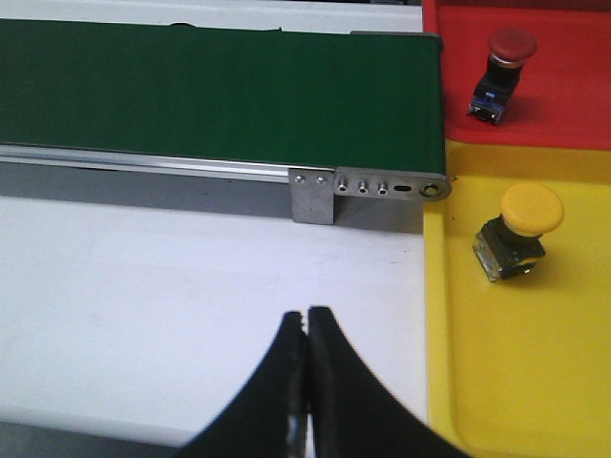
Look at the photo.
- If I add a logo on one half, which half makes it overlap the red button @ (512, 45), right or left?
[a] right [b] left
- a
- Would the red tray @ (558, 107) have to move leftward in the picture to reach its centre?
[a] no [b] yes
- b
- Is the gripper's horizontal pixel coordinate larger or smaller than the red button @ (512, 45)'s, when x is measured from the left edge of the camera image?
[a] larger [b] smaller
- b
